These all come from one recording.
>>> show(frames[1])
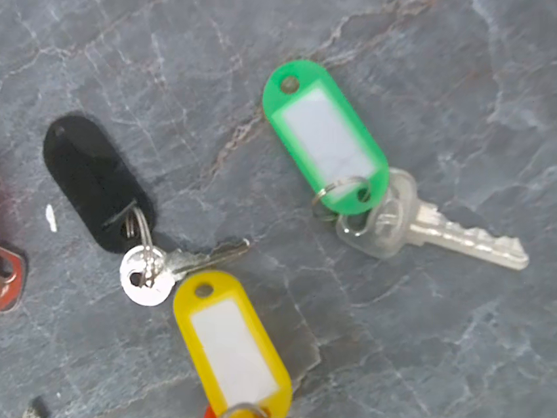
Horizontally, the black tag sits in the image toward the left.
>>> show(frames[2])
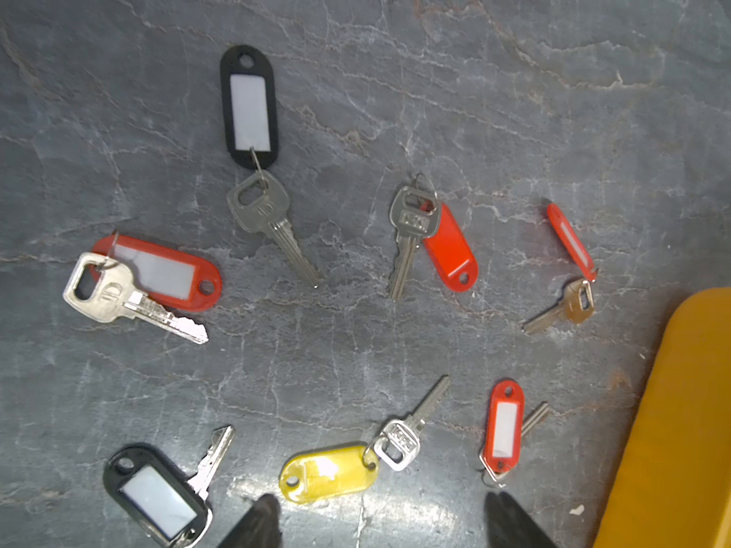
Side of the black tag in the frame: left.
